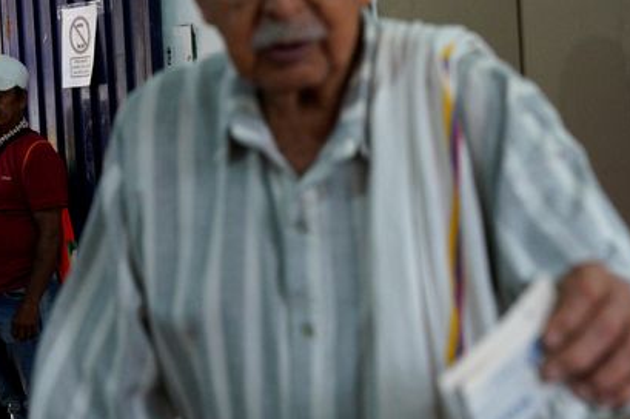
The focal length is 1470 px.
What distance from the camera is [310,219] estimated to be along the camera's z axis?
134cm

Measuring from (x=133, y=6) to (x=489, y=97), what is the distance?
16.1 feet

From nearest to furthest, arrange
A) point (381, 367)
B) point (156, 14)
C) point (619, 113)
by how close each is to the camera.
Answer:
point (381, 367) → point (619, 113) → point (156, 14)

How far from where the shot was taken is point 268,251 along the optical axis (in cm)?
136

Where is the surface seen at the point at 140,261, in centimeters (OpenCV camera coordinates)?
(-17, 5, 142)

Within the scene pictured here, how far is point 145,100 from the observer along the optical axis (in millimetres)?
1468

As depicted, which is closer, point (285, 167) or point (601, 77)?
point (285, 167)

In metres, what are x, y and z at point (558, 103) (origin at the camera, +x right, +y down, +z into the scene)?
(0.42, -0.18, 2.60)

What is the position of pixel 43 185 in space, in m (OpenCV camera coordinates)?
(-1.08, -0.09, 5.80)

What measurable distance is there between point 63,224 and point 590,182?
192 inches

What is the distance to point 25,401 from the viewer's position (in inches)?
231

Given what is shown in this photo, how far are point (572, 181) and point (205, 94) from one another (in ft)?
1.28

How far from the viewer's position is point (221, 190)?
139cm

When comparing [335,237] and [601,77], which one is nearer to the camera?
[335,237]

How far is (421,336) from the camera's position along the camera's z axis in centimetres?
131

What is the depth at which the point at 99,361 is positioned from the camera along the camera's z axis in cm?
142

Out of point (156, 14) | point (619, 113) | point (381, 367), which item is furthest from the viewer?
point (156, 14)

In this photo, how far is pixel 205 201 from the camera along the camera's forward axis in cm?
140

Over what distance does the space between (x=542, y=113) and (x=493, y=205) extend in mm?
91

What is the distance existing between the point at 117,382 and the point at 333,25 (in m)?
0.40

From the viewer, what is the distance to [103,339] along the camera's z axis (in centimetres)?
143

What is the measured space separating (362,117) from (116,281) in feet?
0.96

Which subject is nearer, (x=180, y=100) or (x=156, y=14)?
(x=180, y=100)
